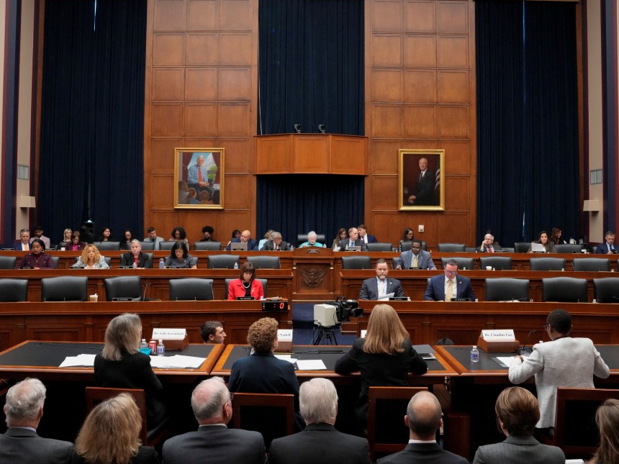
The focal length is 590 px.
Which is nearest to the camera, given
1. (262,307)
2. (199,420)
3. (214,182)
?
(199,420)

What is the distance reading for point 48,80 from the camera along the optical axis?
13991 millimetres

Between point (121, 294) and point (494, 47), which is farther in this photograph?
point (494, 47)

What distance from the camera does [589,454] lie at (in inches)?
137

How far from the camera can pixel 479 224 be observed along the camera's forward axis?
14.1 m

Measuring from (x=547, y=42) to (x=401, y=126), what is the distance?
13.6ft

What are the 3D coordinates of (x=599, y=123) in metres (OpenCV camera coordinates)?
(6.62, -2.49, 13.54)

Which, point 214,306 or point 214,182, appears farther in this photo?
point 214,182

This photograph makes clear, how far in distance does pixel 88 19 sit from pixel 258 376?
1301 cm

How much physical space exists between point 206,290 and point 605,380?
13.6 ft

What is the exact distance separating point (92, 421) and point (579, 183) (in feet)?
46.0

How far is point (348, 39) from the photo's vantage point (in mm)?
13951

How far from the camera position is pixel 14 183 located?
41.2 ft

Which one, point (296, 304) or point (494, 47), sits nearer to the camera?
point (296, 304)

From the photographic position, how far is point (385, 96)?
1392cm

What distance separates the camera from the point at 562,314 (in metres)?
3.88

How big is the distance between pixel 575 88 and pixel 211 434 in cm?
1419

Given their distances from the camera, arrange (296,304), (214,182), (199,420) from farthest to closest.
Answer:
1. (214,182)
2. (296,304)
3. (199,420)

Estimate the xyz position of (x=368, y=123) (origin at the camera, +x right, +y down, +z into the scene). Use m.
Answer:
(1.38, -2.56, 13.88)

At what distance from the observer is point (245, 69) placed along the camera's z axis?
1386 centimetres

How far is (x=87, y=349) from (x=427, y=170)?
1057cm

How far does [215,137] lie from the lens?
13847 mm

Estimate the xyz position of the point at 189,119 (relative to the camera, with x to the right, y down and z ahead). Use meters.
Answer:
(-2.84, -2.67, 13.86)
